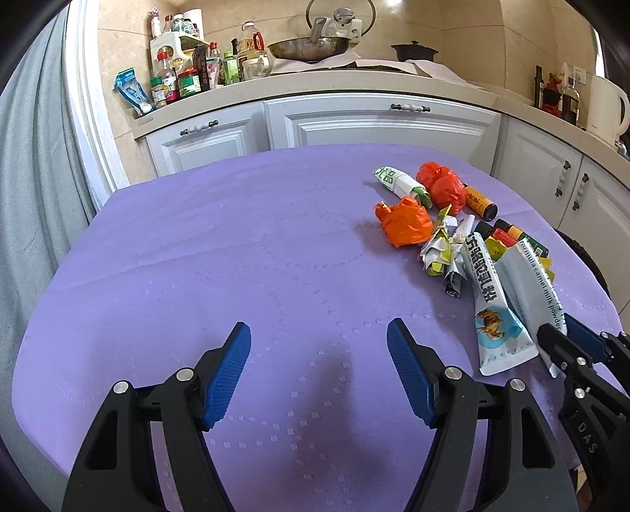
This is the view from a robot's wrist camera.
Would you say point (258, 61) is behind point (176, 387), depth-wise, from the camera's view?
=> yes
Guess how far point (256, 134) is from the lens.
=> ~23.0 in
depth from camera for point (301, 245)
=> ~8.5 in
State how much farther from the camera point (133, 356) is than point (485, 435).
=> ~2.0 in
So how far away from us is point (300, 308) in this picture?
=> ~6.5 in
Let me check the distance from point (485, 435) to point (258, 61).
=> ~35.8 in
